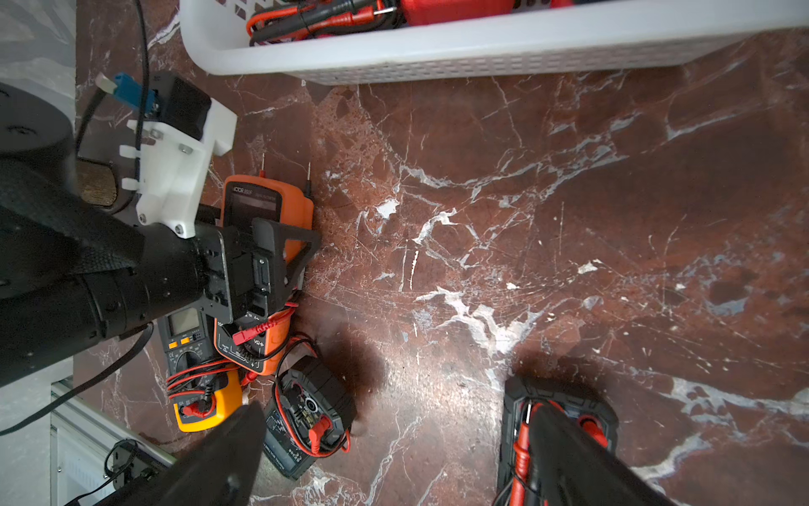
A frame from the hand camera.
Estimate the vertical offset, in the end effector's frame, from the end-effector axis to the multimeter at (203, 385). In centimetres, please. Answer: Move 15.7 cm down.
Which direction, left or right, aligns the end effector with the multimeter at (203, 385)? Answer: Left, that's it.
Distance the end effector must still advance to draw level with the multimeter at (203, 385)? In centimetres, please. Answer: 14.3 cm.
